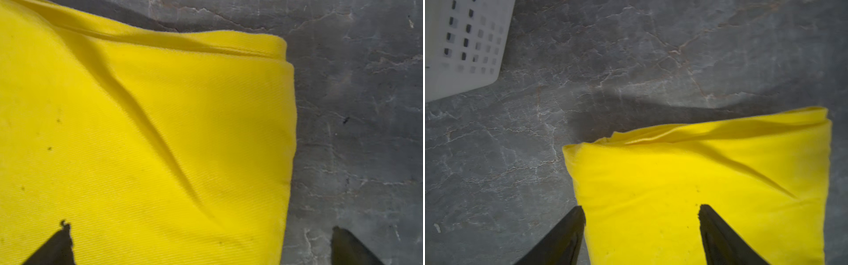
### From where this photo was taken, how far away is the surface at (x=153, y=17)? (in centimeters)
23.7

### The surface at (x=264, y=161) vs the surface at (x=0, y=133), which is nearer the lens?
surface at (x=264, y=161)

### Would you say the surface at (x=225, y=75) sits under 30 centimetres away from the camera? Yes or no?
yes

### How long would a straight line from the surface at (x=225, y=75) to the surface at (x=0, y=133) be? (in centimeters)
17.8

